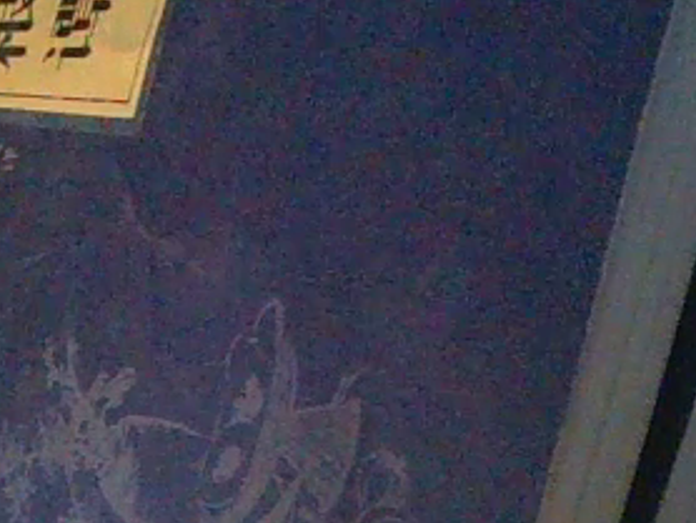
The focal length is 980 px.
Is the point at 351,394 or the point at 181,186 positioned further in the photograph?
the point at 181,186

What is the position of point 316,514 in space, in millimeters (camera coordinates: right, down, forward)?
(-3, 26, 98)

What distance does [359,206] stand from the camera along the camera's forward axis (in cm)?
10.4

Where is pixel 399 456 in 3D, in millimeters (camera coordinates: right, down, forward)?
(5, 19, 94)

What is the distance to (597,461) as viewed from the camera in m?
0.085

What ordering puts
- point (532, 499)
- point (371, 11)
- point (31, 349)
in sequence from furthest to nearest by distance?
point (31, 349) → point (371, 11) → point (532, 499)

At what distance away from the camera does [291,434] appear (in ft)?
0.338

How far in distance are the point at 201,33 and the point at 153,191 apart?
2.1cm

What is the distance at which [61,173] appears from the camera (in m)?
0.143

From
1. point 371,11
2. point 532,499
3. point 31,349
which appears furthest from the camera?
point 31,349

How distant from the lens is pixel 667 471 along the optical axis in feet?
0.305

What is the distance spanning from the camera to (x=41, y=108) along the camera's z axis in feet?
0.493

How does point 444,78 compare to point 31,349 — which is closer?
point 444,78

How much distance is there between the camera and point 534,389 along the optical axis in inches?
3.40

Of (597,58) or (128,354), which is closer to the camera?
(597,58)

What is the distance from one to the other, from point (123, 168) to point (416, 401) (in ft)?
0.194

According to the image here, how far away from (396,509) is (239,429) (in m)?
0.023

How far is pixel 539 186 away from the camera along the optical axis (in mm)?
90

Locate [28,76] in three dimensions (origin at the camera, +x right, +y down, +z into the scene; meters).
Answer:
(-0.051, -0.030, 0.155)

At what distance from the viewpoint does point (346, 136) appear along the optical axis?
0.107m

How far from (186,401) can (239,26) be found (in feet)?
0.153

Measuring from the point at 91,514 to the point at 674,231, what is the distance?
77mm
